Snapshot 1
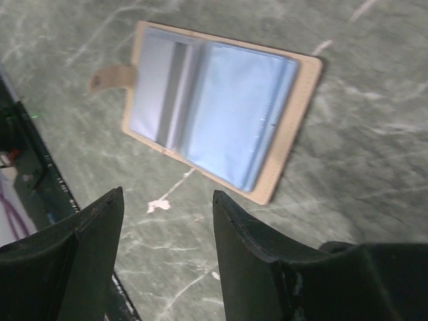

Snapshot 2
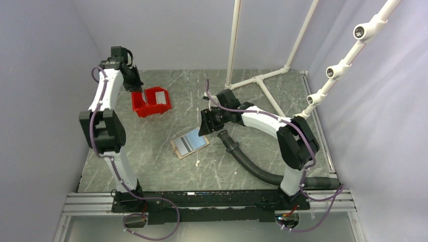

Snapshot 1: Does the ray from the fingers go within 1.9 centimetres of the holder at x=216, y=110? no
